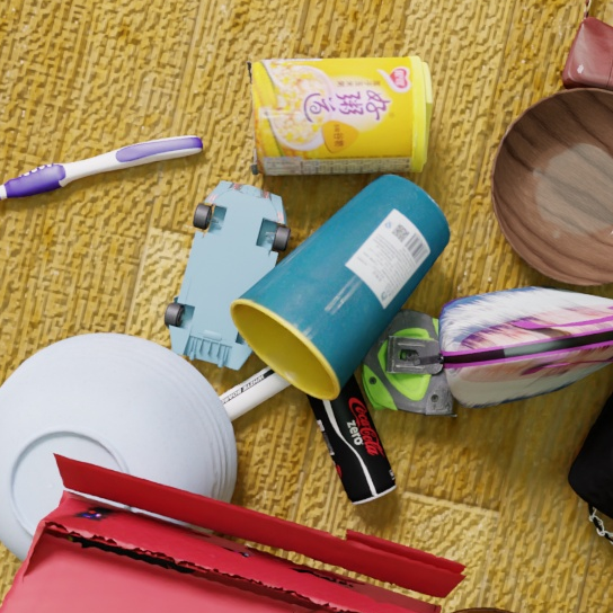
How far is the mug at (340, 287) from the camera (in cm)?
59.5
